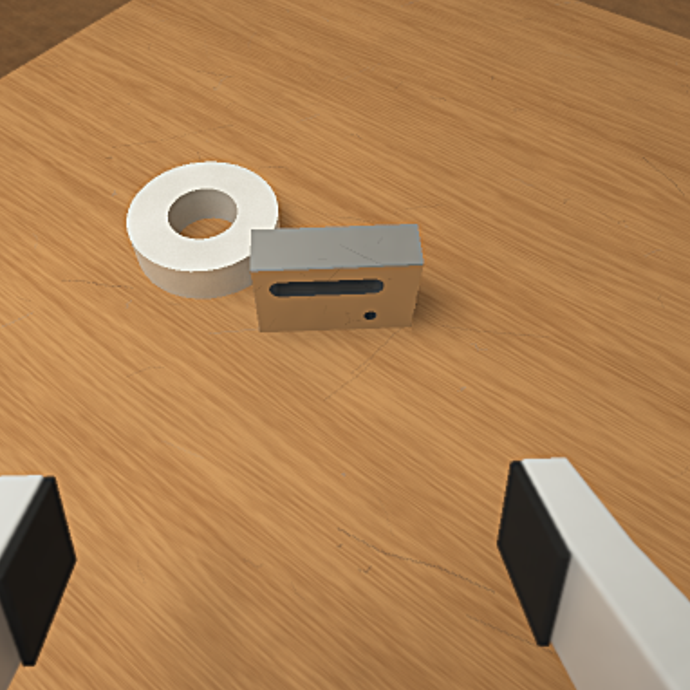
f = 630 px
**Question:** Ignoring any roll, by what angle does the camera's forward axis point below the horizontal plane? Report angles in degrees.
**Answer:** About 56 degrees

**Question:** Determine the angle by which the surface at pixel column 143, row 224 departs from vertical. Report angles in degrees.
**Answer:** About 90 degrees

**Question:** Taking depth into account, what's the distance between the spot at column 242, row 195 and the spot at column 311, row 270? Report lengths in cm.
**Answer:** About 7.5 cm

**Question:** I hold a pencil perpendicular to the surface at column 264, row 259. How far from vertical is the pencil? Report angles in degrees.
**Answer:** About 0 degrees

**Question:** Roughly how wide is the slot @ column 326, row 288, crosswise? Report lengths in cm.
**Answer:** About 0.9 cm

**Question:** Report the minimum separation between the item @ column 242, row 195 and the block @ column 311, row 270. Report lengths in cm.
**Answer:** About 0.7 cm

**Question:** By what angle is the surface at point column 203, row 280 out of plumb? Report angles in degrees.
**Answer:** About 1 degree

